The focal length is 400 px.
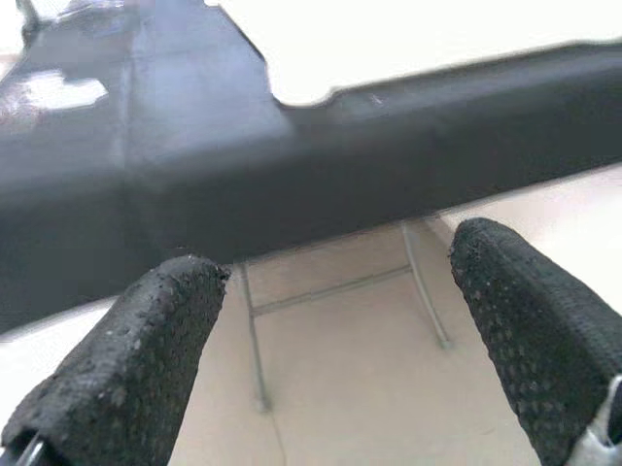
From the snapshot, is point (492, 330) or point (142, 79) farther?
point (142, 79)

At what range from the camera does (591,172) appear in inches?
17.34

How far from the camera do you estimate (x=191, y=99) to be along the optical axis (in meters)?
0.424

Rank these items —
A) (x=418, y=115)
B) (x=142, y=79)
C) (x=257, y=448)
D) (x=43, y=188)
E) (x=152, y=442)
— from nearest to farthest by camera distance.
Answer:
(x=152, y=442)
(x=43, y=188)
(x=418, y=115)
(x=142, y=79)
(x=257, y=448)

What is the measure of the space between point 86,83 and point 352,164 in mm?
354

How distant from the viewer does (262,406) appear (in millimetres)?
867

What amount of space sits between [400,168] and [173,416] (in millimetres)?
339

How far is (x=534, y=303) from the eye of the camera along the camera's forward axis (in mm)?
69

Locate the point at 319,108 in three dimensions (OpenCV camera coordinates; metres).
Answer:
(0.003, -0.120, 0.378)

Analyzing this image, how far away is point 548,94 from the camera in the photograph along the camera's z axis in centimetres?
38.3

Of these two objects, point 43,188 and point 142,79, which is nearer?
point 43,188

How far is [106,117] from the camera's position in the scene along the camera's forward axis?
15.55 inches

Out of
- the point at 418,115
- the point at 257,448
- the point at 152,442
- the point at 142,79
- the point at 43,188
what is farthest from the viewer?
the point at 257,448

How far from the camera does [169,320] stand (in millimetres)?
72

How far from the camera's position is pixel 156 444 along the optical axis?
67 millimetres

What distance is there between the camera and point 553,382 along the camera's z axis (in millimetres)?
65

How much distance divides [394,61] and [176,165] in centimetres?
23.7

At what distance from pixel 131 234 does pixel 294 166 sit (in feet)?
0.517

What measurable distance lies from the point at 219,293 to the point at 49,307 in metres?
0.345

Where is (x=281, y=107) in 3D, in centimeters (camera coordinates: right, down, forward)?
(-3.5, -12.5, 39.3)

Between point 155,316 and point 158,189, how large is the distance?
0.293 m

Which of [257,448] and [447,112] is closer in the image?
[447,112]

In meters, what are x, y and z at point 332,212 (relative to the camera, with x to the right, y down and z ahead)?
(0.017, -0.020, 0.389)
